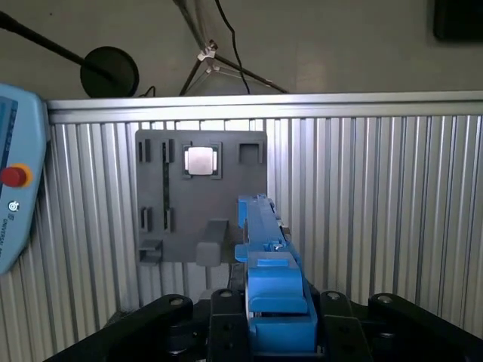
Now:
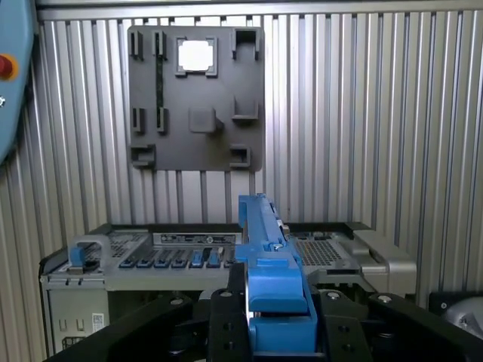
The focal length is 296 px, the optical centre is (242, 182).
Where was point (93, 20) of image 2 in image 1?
[102, 123]
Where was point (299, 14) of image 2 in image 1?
[300, 118]
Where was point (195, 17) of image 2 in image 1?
[199, 120]
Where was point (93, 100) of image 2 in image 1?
[102, 198]
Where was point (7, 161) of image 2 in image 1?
[21, 255]
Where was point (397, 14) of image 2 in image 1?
[394, 117]
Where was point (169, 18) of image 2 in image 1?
[175, 121]
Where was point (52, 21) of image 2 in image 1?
[63, 124]
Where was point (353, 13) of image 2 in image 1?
[352, 117]
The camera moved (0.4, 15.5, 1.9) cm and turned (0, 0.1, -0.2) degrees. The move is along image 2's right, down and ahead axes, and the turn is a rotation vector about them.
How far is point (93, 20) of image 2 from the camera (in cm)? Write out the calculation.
Match in image 1: (102, 123)
Lens distortion: small
Corrected for the turn = (102, 123) rotated by (0, -0.1, 0.2) degrees = (102, 122)
Disparity in y = 122 - 20 = 102 px
Pixels from centre = 122 - 182 = -60 px
Depth = (focal length * move down - pixels from centre * move ahead) / disparity = (296 * 15.5 - (-60) * 1.9) / 102 = (4588 - (-114)) / 102 = 4702 / 102 = 46.1 cm
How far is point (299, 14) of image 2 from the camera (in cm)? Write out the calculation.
Match in image 1: (300, 118)
Lens distortion: small
Corrected for the turn = (300, 118) rotated by (0, -0.1, 0.2) degrees = (300, 118)
Disparity in y = 118 - 14 = 104 px
Pixels from centre = 118 - 182 = -64 px
Depth = (focal length * move down - pixels from centre * move ahead) / disparity = (296 * 15.5 - (-64) * 1.9) / 104 = (4588 - (-121.6)) / 104 = 4709.6 / 104 = 45.3 cm
